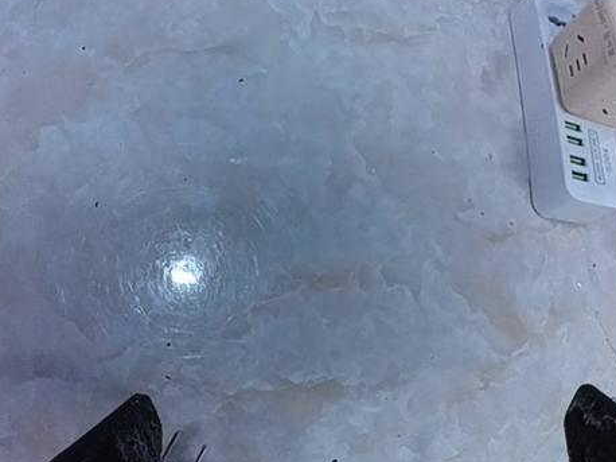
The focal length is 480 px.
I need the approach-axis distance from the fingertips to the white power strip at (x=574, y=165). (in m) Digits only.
0.16

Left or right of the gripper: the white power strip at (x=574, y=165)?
right

